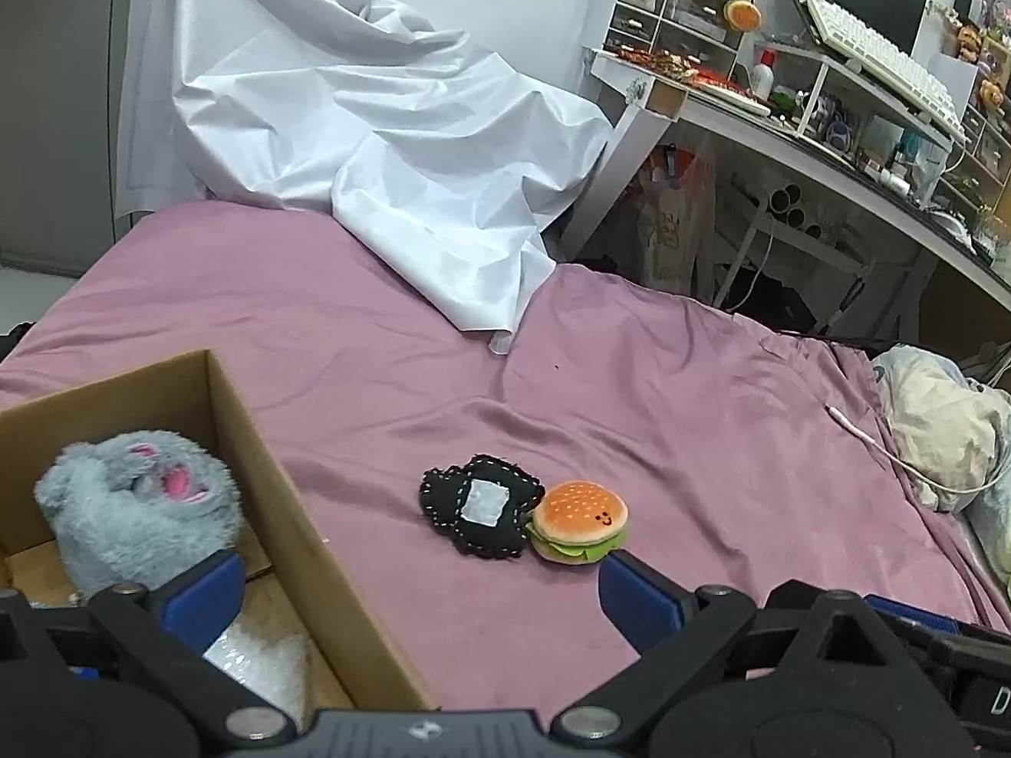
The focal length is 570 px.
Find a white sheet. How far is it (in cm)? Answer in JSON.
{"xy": [274, 82], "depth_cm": 58.2}
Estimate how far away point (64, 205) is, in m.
1.097
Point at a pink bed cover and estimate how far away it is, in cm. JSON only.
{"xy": [687, 408], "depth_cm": 42.9}
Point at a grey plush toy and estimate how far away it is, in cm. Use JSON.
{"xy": [137, 508], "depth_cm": 21.5}
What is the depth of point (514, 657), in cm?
26.1
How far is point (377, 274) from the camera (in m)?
0.498
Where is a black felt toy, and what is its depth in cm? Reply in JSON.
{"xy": [478, 504], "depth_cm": 30.2}
